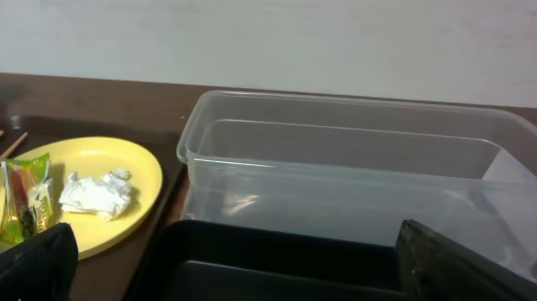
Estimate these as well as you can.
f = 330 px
How far from the tips of my gripper is the plate at (x=93, y=155)? Roughly is fine. -> Something like 35 cm.
How far do I shift left or right to line up with the black tray at (x=219, y=269)? Roughly is fine. -> Something like 1 cm left.
Give the up/down error between the gripper's forward axis and the black tray at (x=219, y=269), measured in the wrist camera view. Roughly is fine. -> Nudge it 15 cm down.
I want to know how far the black tray at (x=219, y=269) is from the camera. Roughly is fine. -> 28 cm.
